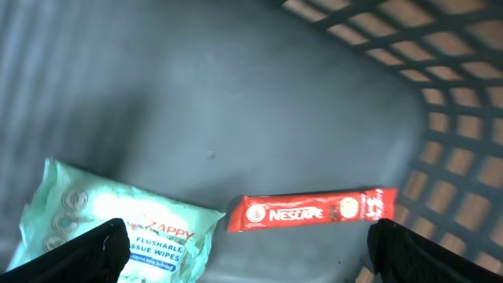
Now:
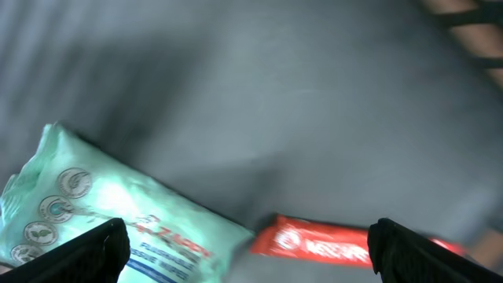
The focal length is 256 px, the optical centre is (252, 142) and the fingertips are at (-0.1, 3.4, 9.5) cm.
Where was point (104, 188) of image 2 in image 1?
[99, 199]
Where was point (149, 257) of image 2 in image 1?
[145, 248]
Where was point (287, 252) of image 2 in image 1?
[257, 224]
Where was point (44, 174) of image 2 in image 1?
[50, 198]
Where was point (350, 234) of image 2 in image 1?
[306, 199]
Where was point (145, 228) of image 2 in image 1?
[136, 224]
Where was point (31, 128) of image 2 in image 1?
[33, 168]
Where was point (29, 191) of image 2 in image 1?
[40, 215]
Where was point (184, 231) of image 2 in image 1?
[168, 221]
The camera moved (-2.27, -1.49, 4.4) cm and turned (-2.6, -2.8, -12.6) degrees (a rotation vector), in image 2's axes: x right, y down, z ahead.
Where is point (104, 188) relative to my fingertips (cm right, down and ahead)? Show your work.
Match in image 1: (99, 199)
Lens distortion: small
Without the rotation = (99, 199) rotated by (2.6, 2.8, 12.6) degrees = (109, 154)
Parallax in y = 154 - 188 = -34 px
Pixels from centre = 154 - 142 = 12 px
Depth = (focal length * move down - pixels from centre * move ahead) / parallax = (256 * (-1.49) - 12 * 4.4) / (-34) = (-381.44 - 52.8) / (-34) = -434.24 / (-34) = 12.8 cm
Right of the camera = (x - centre x) * depth / focal length = (104 - 252) * 12.8 / 256 = -7.4 cm
Down from the camera = (y - centre y) * depth / focal length = (188 - 142) * 12.8 / 256 = 2.3 cm
Offset = (right, down, depth) - fingertips = (-7.4, 2.3, 12.8) - (-0.1, 3.4, 9.5) = (-7.3, -1.1, 3.3) cm
Would the fingertips close on that exact spot? no
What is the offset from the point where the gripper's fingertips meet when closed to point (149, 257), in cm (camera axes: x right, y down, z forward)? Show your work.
Match in image 1: (145, 248)
Lens distortion: small
Without the rotation = (145, 248) rotated by (2.6, 2.8, 12.6) degrees = (142, 209)
Parallax in y = 209 - 257 = -48 px
Pixels from centre = 209 - 142 = 67 px
Depth = (focal length * move down - pixels from centre * move ahead) / parallax = (256 * (-1.49) - 67 * 4.4) / (-48) = (-381.44 - 294.8) / (-48) = -676.24 / (-48) = 14.1 cm
Right of the camera = (x - centre x) * depth / focal length = (149 - 252) * 14.1 / 256 = -5.7 cm
Down from the camera = (y - centre y) * depth / focal length = (257 - 142) * 14.1 / 256 = 6.3 cm
Offset = (right, down, depth) - fingertips = (-5.7, 6.3, 14.1) - (-0.1, 3.4, 9.5) = (-5.6, 2.9, 4.6) cm
Would the fingertips close on that exact spot? no
